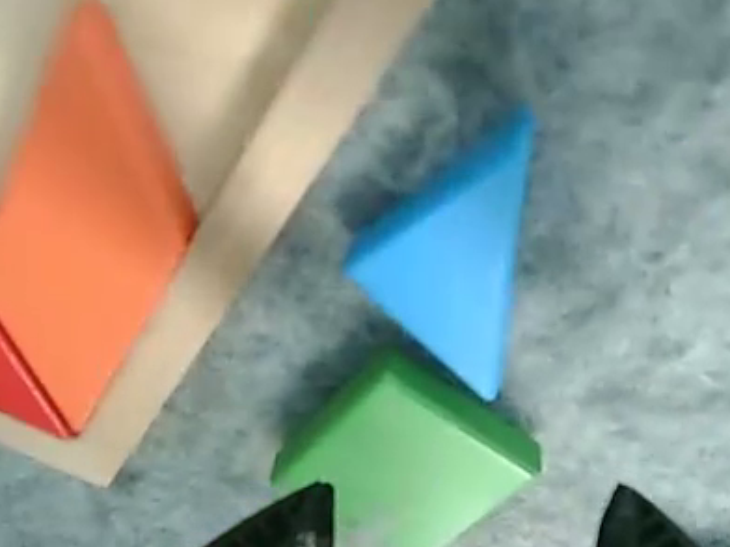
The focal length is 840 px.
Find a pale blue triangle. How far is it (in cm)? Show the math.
Position in the image: (432, 261)
Edges: (358, 235), (515, 256)
Apparent span = √((515 - 358)² + (256 - 235)²) = 158 px
Physical span ≈ 2.3 cm
Depth = focal length · physical span / apparent span = 840 · 2.3 / 158 = 12.2 cm
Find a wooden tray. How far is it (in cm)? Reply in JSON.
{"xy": [263, 17], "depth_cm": 10.5}
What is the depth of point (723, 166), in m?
0.115
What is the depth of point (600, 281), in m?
0.129
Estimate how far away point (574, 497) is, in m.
0.162
